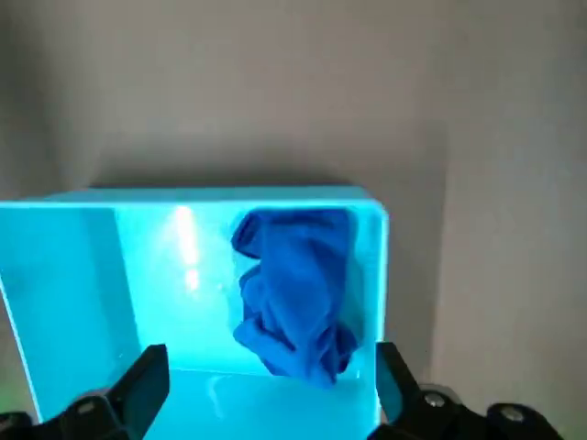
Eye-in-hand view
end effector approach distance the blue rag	5.8 in
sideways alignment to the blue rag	Right by 0.2 in
